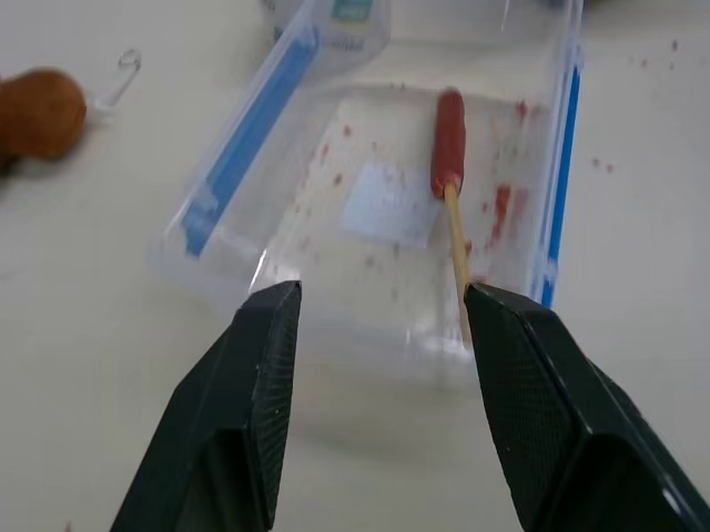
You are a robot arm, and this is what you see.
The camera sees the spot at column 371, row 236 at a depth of 23.4 cm.
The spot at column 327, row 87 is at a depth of 29.0 cm.
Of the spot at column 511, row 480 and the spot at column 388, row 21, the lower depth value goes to the spot at column 511, row 480.
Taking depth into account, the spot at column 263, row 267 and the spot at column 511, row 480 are 17.7 cm apart.
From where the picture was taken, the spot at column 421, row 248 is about 22.3 cm away.
